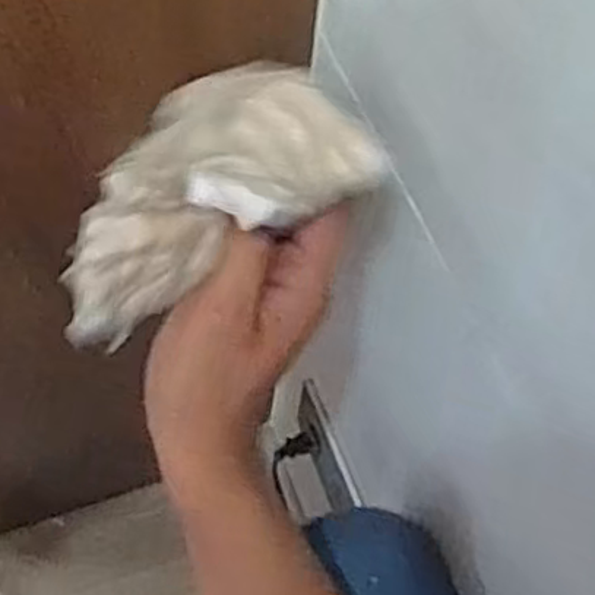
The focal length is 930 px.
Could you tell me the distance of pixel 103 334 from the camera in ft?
1.53

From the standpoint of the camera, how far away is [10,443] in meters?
0.99

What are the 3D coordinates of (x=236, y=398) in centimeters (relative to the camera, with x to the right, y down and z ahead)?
(-2.6, 4.2, 39.5)

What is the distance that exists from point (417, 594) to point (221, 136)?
265 mm

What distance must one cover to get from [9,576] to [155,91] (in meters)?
0.67

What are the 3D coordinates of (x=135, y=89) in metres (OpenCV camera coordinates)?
(-0.082, -0.105, 0.460)

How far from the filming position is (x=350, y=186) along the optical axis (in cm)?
37.6

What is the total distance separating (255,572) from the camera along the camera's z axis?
0.41 metres

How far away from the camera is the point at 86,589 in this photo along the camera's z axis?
97.0 centimetres

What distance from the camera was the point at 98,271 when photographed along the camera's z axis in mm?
421

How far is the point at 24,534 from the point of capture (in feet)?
3.25

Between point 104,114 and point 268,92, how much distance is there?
109 mm

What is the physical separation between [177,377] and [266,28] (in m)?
0.18

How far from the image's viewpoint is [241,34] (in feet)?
1.48

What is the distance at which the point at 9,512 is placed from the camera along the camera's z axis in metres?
0.99

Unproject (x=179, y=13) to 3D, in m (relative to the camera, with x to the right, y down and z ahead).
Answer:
(-0.055, -0.133, 0.424)

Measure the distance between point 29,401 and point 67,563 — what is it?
0.17m

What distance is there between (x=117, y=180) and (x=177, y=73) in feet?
0.29
